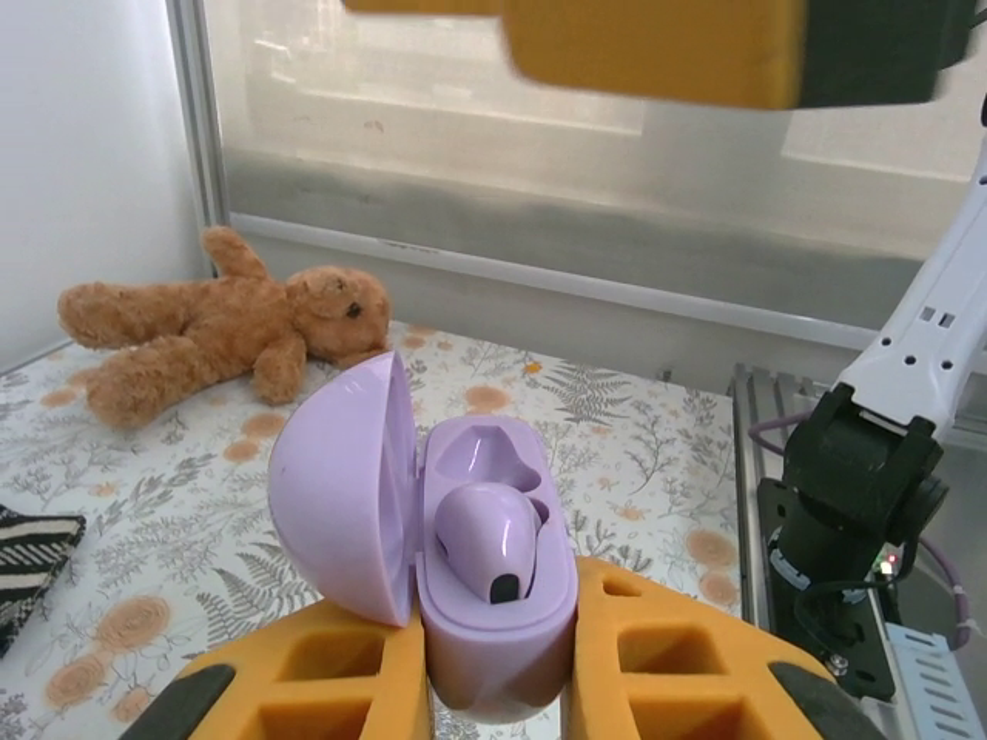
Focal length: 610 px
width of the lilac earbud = 12 millimetres
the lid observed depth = 71 millimetres
